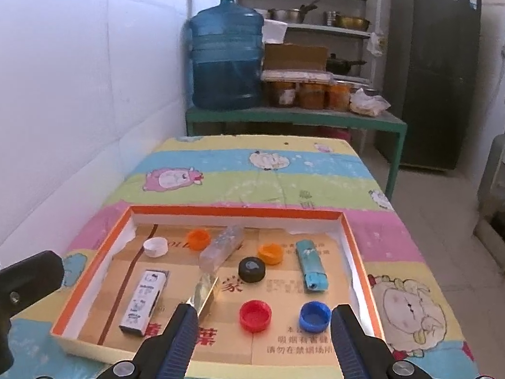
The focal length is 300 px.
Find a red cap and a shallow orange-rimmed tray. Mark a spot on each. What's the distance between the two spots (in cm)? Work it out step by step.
Red cap: pixel (254, 312), depth ≈ 28.2 cm
Shallow orange-rimmed tray: pixel (284, 354), depth ≈ 25.1 cm
Difference across the image ≈ 4.2 cm
Depth difference = 28.2 − 25.1 = 3.1 cm
Straight-line distance = √(difference across the image² + depth difference²) = √(4.2² + 3.1²) = 5.2 cm
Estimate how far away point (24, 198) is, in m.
0.28
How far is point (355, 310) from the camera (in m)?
0.29
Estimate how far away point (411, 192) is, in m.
1.71
